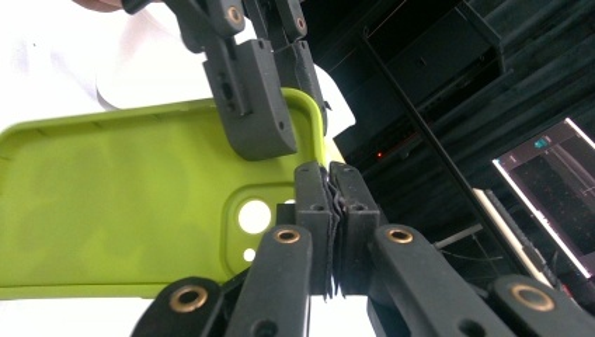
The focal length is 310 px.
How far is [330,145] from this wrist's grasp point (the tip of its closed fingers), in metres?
0.490

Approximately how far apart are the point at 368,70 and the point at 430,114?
0.367 meters

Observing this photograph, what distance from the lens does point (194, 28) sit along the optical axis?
3.64 inches

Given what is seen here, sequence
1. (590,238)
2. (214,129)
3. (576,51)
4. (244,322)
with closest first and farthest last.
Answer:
(244,322), (214,129), (590,238), (576,51)

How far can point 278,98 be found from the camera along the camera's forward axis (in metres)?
0.105

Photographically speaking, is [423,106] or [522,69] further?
[522,69]

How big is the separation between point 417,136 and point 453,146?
2.054 ft

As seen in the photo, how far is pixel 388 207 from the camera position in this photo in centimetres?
215.6

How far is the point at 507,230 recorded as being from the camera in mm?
1160

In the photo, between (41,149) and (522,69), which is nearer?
(41,149)

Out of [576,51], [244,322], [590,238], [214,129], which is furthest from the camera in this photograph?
[576,51]

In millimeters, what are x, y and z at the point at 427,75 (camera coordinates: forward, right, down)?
(1435, 616, -440)

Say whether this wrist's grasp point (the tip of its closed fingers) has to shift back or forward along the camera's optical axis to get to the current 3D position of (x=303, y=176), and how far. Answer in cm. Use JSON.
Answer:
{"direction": "back", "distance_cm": 2.4}

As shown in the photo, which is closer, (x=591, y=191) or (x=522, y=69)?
(x=591, y=191)

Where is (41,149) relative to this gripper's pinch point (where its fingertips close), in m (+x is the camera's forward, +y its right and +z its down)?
(0.002, -0.105, -0.014)

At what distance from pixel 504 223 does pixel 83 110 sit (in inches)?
57.78

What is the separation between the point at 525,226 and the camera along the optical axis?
4.855 ft

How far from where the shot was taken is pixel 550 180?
4.444 ft

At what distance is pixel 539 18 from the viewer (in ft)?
5.512

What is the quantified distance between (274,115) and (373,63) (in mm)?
1327

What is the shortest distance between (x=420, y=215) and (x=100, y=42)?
2059mm

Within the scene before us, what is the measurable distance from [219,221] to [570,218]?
1718mm

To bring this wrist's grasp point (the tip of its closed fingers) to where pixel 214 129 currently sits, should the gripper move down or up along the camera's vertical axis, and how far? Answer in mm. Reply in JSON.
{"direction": "up", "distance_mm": 20}

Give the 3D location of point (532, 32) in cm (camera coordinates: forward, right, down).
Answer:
(170.2, 132.5, -76.0)

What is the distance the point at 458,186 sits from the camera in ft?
3.507

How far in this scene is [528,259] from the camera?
1167 millimetres

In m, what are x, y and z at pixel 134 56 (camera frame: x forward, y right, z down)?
(0.217, -0.116, -0.080)
